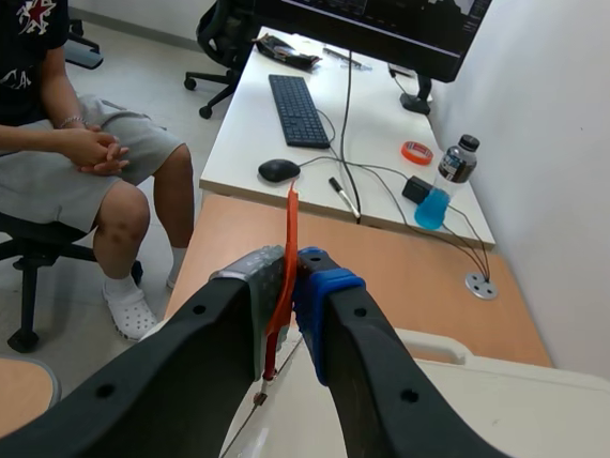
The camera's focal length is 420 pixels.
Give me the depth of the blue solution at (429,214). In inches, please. 37.1
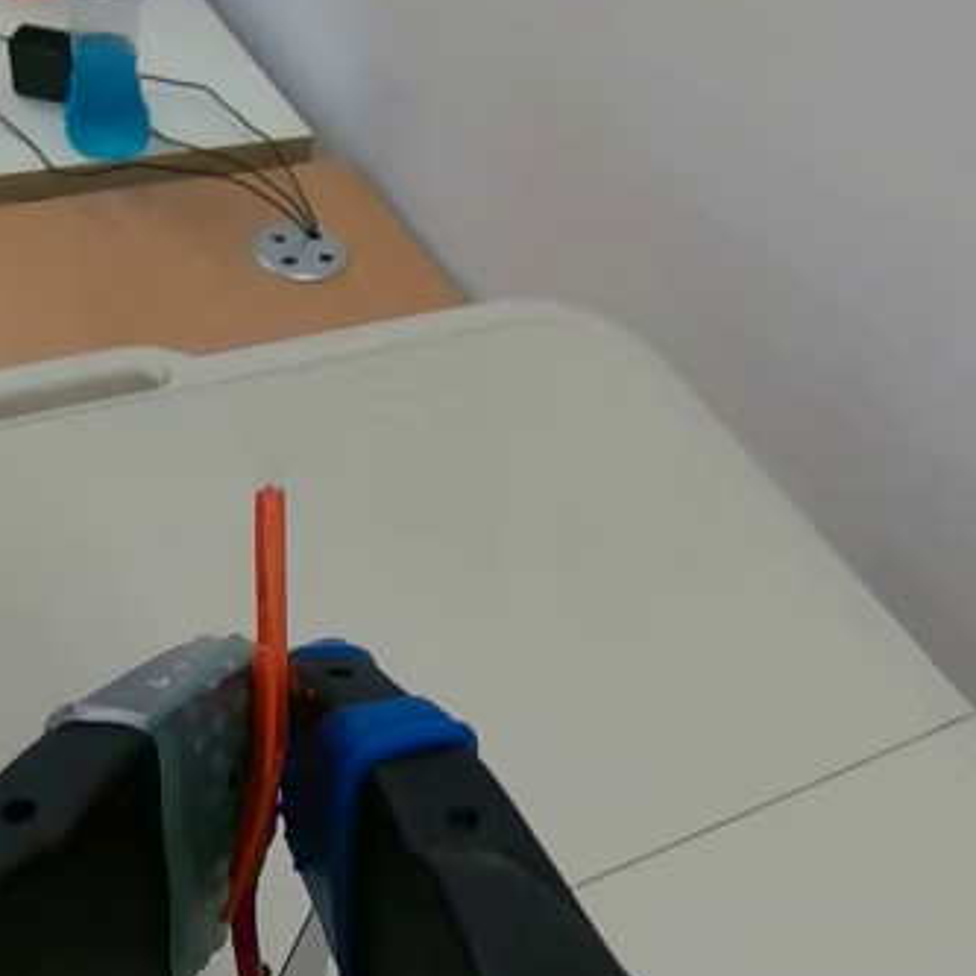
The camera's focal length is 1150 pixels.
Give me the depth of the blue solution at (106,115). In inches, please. 35.3
